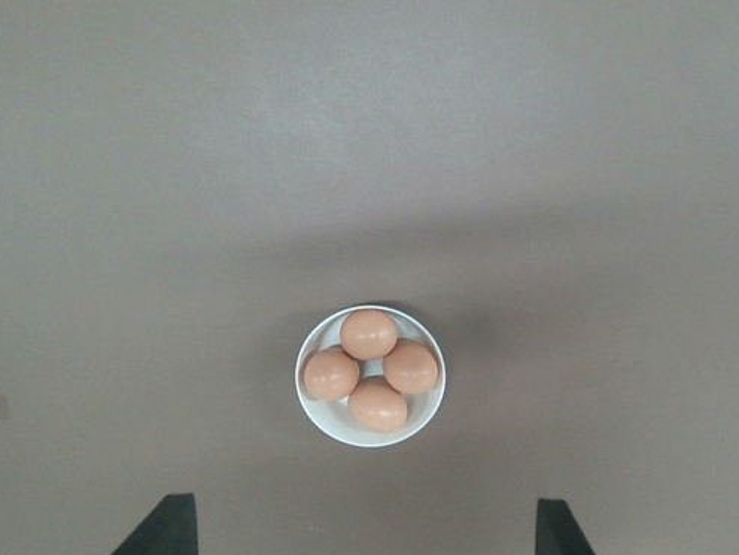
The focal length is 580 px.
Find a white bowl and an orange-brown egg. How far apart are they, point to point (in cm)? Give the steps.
White bowl: at (328, 414), depth ≈ 47.5 cm
Orange-brown egg: at (332, 373), depth ≈ 45.5 cm
Offset across the image ≈ 3.6 cm
Depth offset = 47.5 − 45.5 = 2.0 cm
Total distance = √(offset across the image² + depth offset²) = √(3.6² + 2.0²) = 4.1 cm
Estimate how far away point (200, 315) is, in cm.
49.0
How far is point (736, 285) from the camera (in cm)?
49.6
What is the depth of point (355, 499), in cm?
52.9
